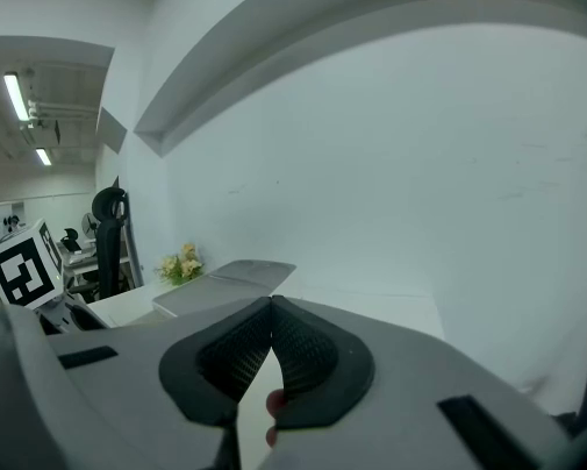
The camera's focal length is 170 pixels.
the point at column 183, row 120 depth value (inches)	23.4
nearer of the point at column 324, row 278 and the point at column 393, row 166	point at column 393, row 166
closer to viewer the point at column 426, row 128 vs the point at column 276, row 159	point at column 426, row 128
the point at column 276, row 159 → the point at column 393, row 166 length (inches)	11.0
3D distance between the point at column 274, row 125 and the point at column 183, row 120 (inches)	21.1
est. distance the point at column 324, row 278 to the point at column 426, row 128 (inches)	15.5
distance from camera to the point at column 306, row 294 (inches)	17.5
